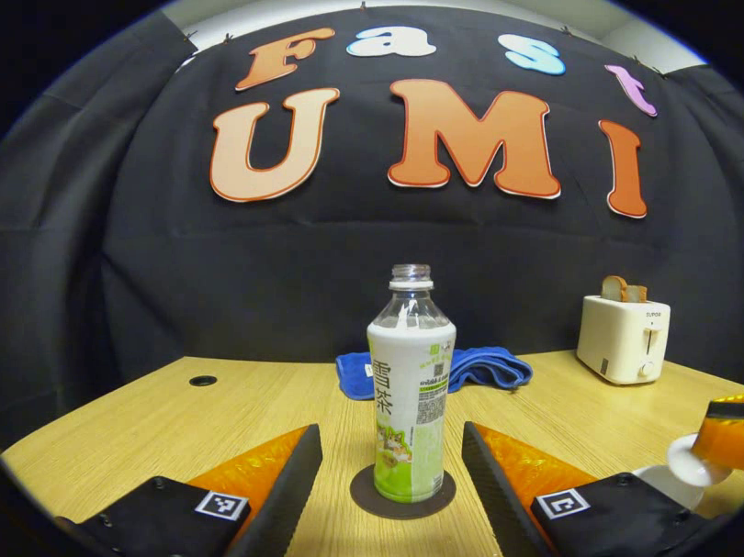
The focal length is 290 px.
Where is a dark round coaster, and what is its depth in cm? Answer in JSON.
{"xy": [375, 504], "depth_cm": 17.7}
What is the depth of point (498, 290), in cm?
54.2
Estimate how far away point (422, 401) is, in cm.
16.2
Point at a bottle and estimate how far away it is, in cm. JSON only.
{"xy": [411, 329], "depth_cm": 15.5}
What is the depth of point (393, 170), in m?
0.469
